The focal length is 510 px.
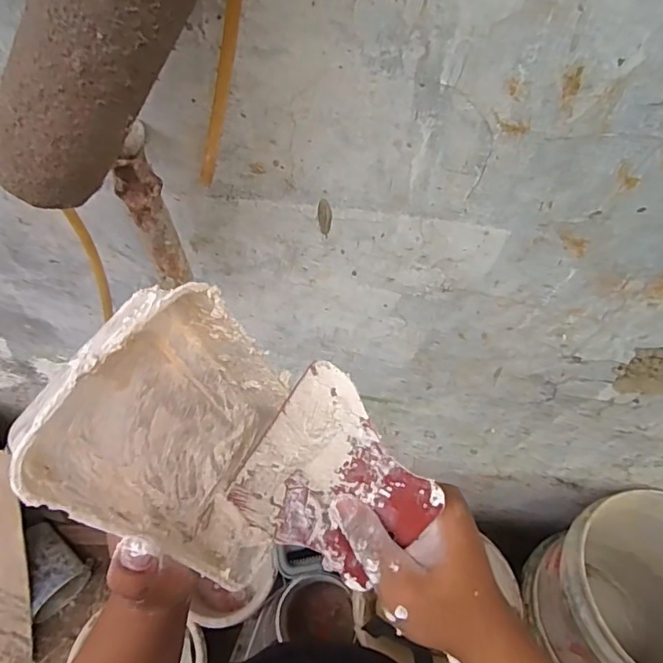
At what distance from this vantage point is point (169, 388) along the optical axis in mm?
273

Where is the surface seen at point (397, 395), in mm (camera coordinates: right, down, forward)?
(94, 91, 731)

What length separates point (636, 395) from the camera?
61.6cm

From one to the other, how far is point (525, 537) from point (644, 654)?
0.325 meters

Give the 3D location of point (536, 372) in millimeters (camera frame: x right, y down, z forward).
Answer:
(246, 49, 613)

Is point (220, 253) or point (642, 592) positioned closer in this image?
point (220, 253)

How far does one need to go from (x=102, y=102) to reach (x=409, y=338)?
40.8 centimetres

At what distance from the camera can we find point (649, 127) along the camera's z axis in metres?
0.320

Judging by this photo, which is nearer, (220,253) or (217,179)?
(217,179)

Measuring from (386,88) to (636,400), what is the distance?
0.512 meters

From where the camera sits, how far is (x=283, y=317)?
593 millimetres

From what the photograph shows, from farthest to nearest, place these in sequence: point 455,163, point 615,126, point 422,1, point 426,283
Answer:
point 426,283 > point 455,163 > point 615,126 > point 422,1

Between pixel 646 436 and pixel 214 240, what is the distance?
2.130 ft

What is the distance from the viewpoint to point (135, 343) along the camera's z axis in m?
0.248

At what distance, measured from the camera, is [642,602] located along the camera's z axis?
1.086 meters

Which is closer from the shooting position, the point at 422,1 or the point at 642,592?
the point at 422,1

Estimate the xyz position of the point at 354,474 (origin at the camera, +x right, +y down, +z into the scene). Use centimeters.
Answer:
(1.3, 8.3, 29.8)

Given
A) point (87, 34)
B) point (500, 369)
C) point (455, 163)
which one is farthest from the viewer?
point (500, 369)

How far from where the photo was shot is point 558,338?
541mm

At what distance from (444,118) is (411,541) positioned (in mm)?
264

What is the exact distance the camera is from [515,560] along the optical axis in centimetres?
125.1

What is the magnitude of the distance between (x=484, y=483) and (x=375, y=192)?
2.622 ft

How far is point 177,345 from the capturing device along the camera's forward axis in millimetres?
273
